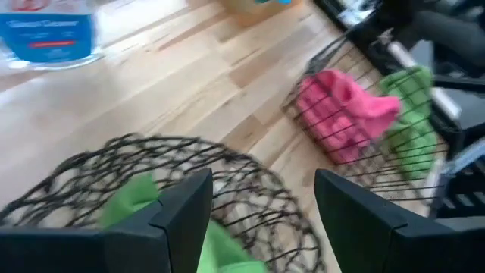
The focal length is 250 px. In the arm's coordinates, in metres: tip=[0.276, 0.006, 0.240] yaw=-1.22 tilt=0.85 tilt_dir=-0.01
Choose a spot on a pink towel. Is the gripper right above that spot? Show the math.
Pink towel: at (332, 94)
Spot straight below the gripper: (180, 228)
Gap right in the picture ≈ 0.221 m
Gap up in the picture ≈ 0.216 m
Picture right, in the arm's axes = (cos(yaw), sin(yaw)) = (cos(-1.22), sin(-1.22)) = (0.344, -0.939)
Picture up, in the arm's axes = (-sin(yaw), cos(yaw)) = (0.939, 0.344)
Move = gap right × picture right + gap up × picture up = 0.221 × (0.344, -0.939) + 0.216 × (0.939, 0.344) = (0.279, -0.133) m
Goal = tip + move = (0.276, 0.006) + (0.279, -0.133) = (0.555, -0.127) m
Length of the move = √(0.279² + (-0.133)²) = 0.309 m
Lined up (within 0.02 m)? 0.309 ≥ 0.02, so no
